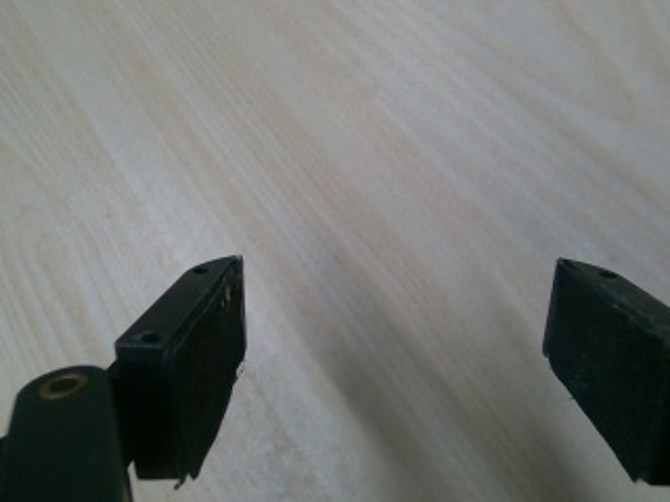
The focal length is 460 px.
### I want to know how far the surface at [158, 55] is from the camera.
Maybe 16.6 cm.

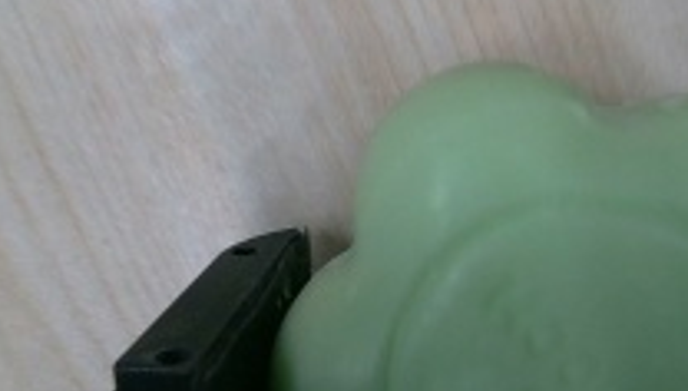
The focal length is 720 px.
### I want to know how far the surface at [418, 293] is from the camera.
Maybe 6.1 cm.

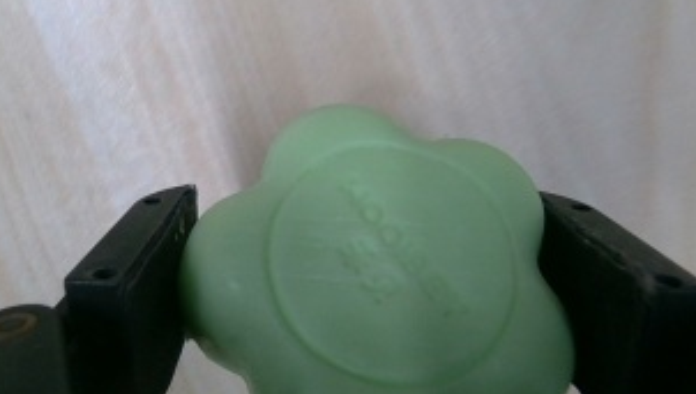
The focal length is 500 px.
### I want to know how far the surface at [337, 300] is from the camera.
Maybe 6.8 cm.

